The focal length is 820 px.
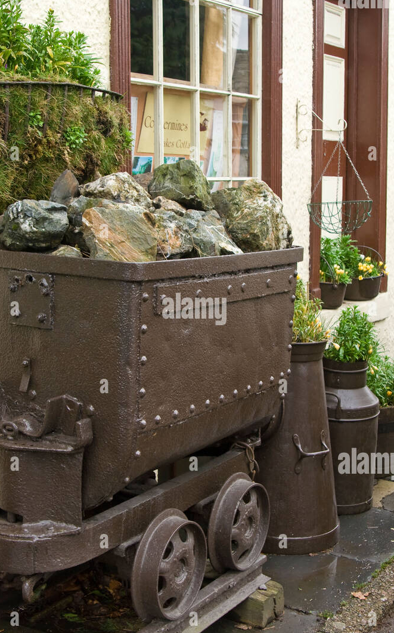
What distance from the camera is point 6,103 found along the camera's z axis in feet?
9.02

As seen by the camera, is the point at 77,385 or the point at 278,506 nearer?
the point at 77,385

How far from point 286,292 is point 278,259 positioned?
0.15 metres

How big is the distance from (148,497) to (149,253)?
806mm

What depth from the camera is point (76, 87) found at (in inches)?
114

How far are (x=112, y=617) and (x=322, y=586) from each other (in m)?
0.99

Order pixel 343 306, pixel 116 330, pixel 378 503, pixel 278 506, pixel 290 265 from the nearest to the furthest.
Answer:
pixel 116 330, pixel 290 265, pixel 278 506, pixel 378 503, pixel 343 306

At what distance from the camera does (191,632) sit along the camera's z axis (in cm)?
277

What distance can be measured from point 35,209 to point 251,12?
9.78 feet

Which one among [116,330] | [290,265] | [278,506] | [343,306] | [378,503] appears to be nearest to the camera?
[116,330]

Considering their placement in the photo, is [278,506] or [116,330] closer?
[116,330]

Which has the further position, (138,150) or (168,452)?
(138,150)

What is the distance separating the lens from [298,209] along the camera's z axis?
213 inches

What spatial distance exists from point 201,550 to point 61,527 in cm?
61

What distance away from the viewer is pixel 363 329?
470 cm

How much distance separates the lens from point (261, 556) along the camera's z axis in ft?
10.6

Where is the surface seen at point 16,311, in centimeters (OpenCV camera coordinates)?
(-56, -1, 255)

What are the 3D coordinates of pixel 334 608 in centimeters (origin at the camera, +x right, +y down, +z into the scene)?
(56, 119, 335)

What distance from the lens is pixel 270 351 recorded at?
308 centimetres

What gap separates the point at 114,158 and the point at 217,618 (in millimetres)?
1740

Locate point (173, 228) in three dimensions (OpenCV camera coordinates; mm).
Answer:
(-80, -294, 2758)

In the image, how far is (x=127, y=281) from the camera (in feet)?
7.70

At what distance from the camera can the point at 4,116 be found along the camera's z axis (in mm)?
2763
